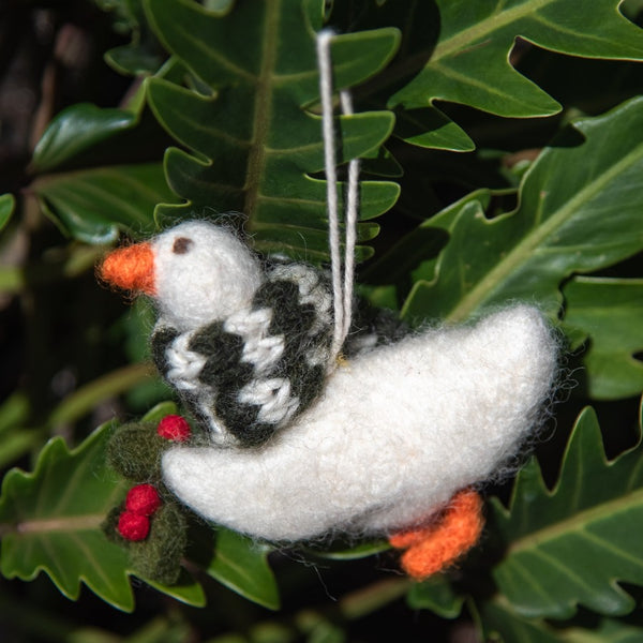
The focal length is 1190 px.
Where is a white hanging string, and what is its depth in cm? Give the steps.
Location: (333, 206)
Edges: (327, 29), (333, 367)
Span in pixels = √((333 − 327)² + (367 − 29)²) = 338 px
Actual span ≈ 7.5 cm
Distance = focal length × actual span / span in pixels = 1190 × 7.5 / 338 = 26.4 cm
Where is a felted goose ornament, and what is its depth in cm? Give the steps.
Location: (335, 417)
Edges: (101, 272), (496, 468)
Span in pixels = √((496 − 101)² + (468 − 272)²) = 441 px
Actual span ≈ 10.1 cm
Distance = focal length × actual span / span in pixels = 1190 × 10.1 / 441 = 27.3 cm
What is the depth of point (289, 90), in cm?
25.5
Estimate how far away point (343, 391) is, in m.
0.277
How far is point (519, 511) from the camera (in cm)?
34.3
